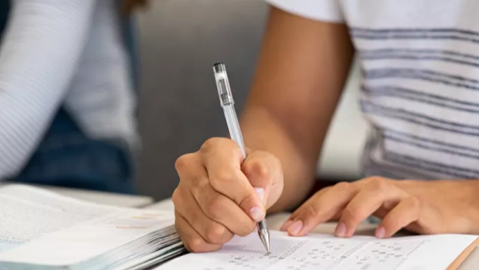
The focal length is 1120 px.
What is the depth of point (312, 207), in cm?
88.9
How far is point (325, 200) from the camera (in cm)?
88.7
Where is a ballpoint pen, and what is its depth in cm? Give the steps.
Location: (234, 130)
Opposite edges: (218, 62), (268, 253)
Size in the image = √((268 − 218)² + (253 − 62)²) = 197 px
Physical size ≈ 15.0 cm
Depth = focal length × physical size ÷ size in the image = 1120 × 15.0 ÷ 197 = 85.3 cm
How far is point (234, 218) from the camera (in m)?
0.814
